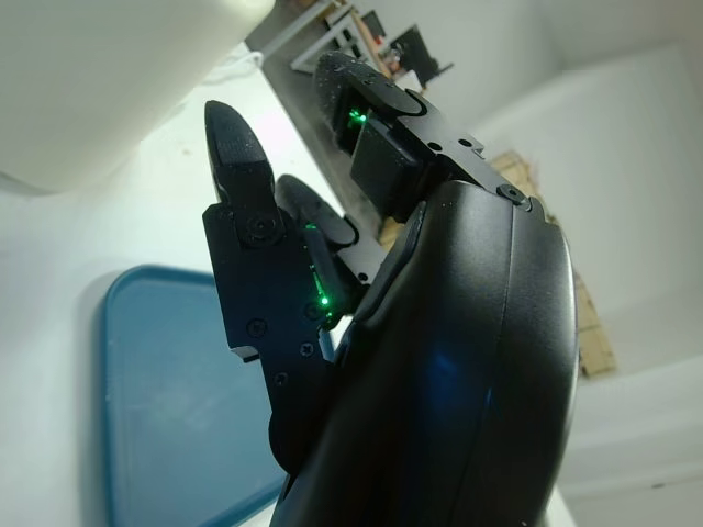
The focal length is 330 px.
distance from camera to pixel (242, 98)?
52 cm
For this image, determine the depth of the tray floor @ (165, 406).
21 cm
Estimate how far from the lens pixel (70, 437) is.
17 cm
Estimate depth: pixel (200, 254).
28 cm
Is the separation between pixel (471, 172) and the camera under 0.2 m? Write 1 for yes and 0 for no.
1
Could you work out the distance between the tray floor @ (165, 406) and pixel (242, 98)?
47 cm
